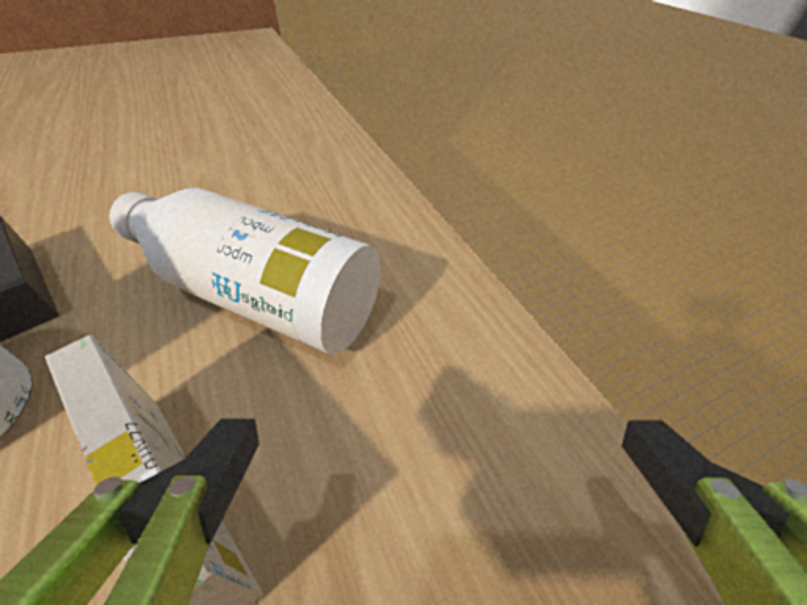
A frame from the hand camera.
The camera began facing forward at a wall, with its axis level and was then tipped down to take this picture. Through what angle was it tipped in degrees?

48

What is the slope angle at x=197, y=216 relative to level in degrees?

14

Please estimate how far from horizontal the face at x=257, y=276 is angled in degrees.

48

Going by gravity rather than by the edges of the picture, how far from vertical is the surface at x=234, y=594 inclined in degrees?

0

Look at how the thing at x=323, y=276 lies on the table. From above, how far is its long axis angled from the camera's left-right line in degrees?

26

